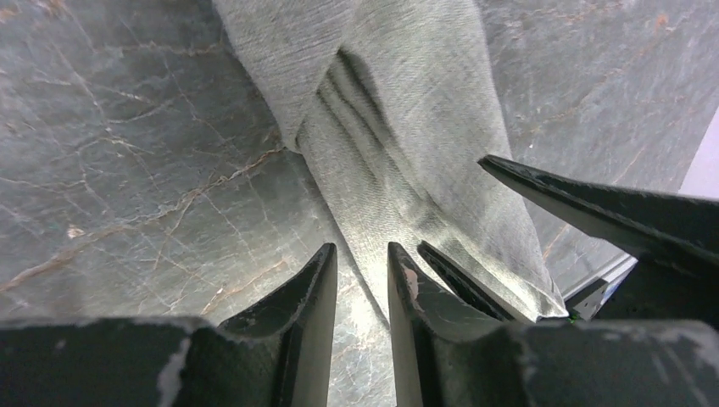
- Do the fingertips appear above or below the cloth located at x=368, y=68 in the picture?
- below
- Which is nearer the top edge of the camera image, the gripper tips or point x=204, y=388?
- the gripper tips
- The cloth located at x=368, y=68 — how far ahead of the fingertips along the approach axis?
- 5.1 cm
